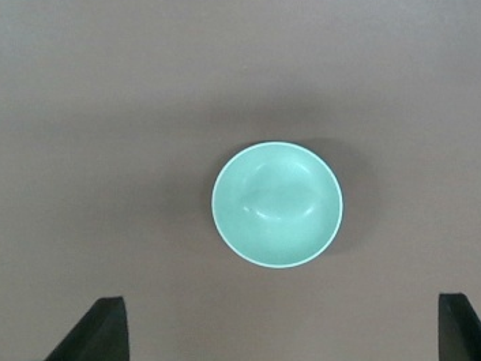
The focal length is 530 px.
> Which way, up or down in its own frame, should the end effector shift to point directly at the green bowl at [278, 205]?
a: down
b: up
a
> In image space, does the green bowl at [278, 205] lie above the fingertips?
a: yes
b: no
a
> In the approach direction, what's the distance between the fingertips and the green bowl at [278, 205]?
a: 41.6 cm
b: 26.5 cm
a
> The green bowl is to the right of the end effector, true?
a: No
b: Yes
a
